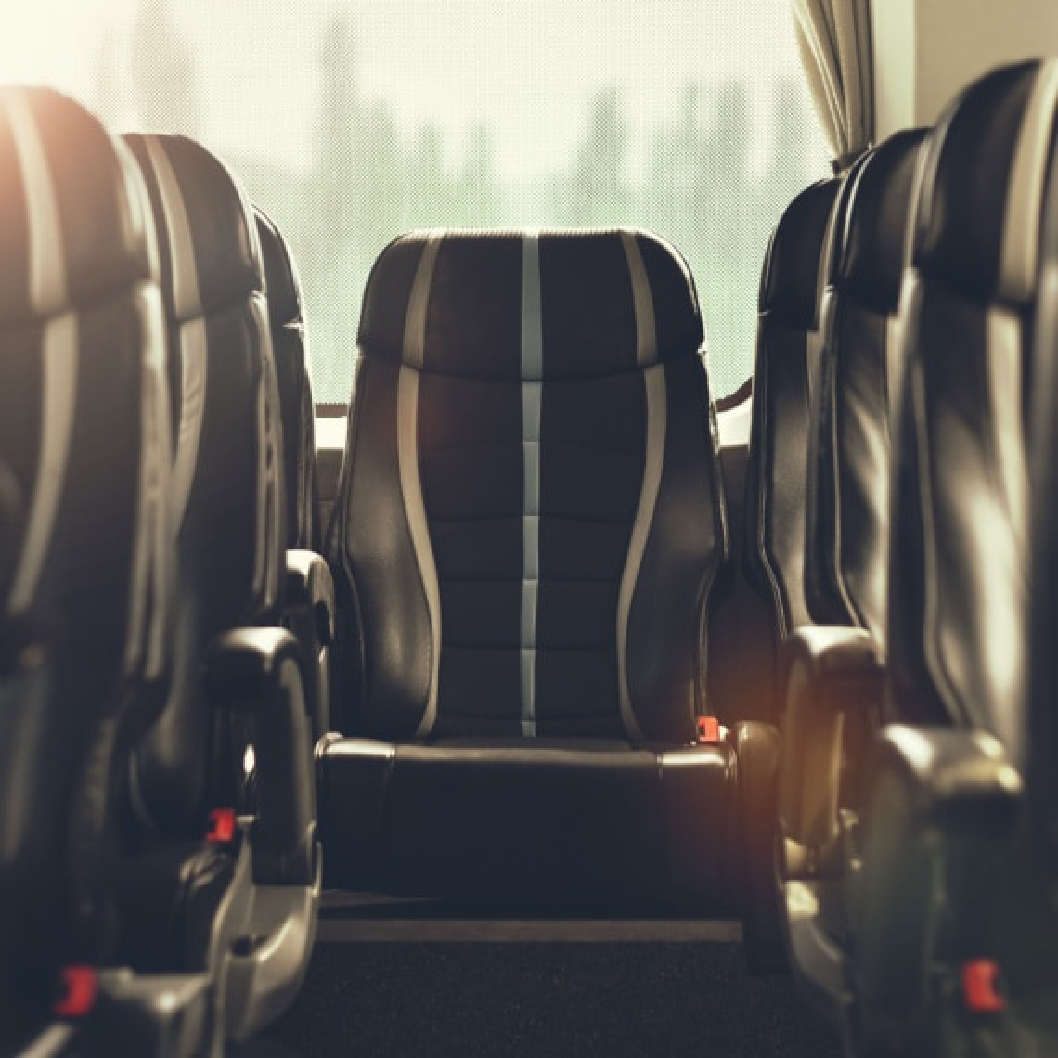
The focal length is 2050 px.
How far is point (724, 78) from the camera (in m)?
3.244
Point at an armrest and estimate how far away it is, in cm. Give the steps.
Location: (275, 743)
Opposite edges: (251, 628), (296, 884)
Apparent size = √((296 - 251)² + (884 - 628)²) = 260 px
Physical size ≈ 25.8 cm
Depth = focal length · physical size / apparent size = 2050 · 25.8 / 260 = 203.4 cm
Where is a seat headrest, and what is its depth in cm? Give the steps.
Location: (531, 305)
Opposite edges: (364, 305), (695, 301)
Apparent size = √((695 - 364)² + (305 - 301)²) = 331 px
Physical size ≈ 43.1 cm
Depth = focal length · physical size / apparent size = 2050 · 43.1 / 331 = 266.9 cm
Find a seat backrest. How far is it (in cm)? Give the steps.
Location: (210, 459)
Opposite edges: (199, 832), (216, 158)
Apparent size = √((216 - 199)² + (832 - 158)²) = 674 px
Physical size ≈ 68.7 cm
Depth = focal length · physical size / apparent size = 2050 · 68.7 / 674 = 209.0 cm
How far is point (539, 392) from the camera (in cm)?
268.0
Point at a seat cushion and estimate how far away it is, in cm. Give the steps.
Location: (531, 819)
Opposite edges: (320, 812), (732, 830)
Apparent size = √((732 - 320)² + (830 - 812)²) = 412 px
Physical size ≈ 46.5 cm
Depth = focal length · physical size / apparent size = 2050 · 46.5 / 412 = 231.4 cm
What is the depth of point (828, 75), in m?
3.187
